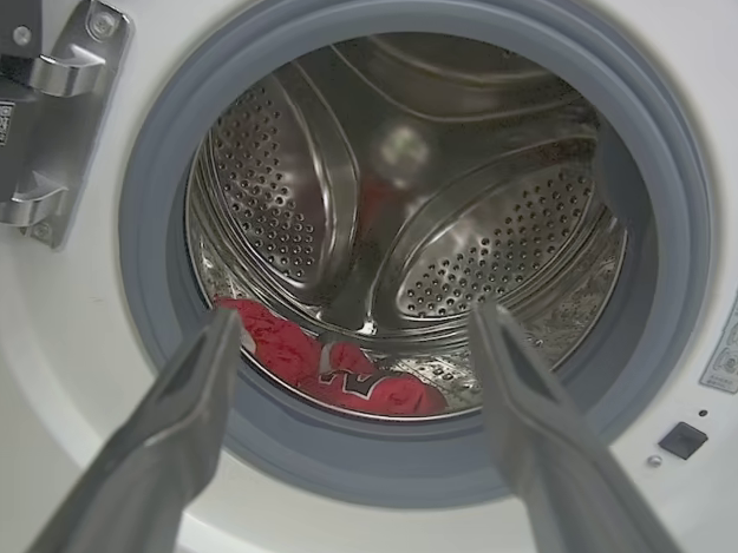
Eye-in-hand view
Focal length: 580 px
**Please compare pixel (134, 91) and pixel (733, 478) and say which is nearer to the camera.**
Pixel (134, 91)

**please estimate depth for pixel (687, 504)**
381 millimetres

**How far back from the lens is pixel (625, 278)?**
377 millimetres

